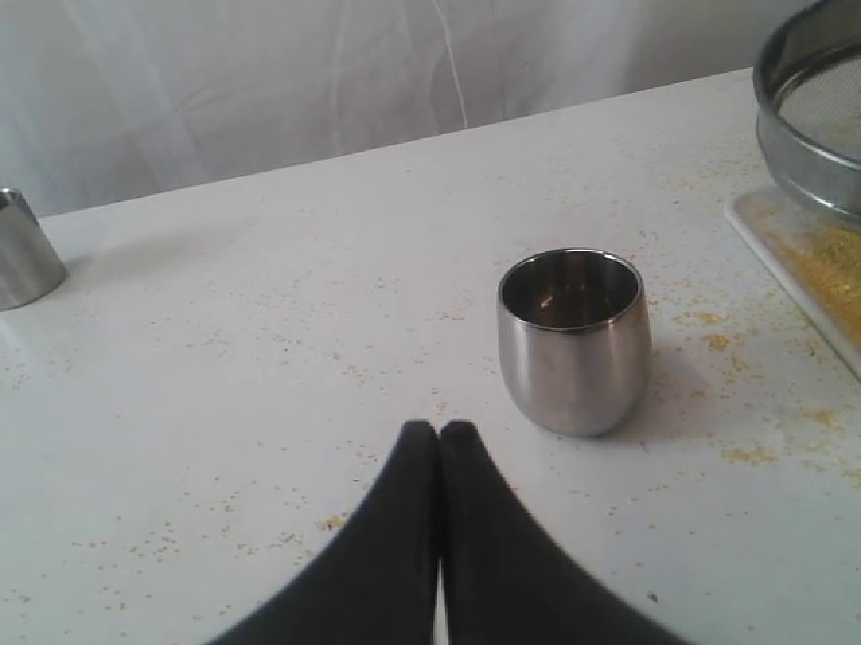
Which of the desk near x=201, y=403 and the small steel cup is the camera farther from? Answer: The desk.
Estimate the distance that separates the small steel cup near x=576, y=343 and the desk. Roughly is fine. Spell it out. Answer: Twenty-three centimetres.
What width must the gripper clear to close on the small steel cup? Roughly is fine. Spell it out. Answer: Seven centimetres.
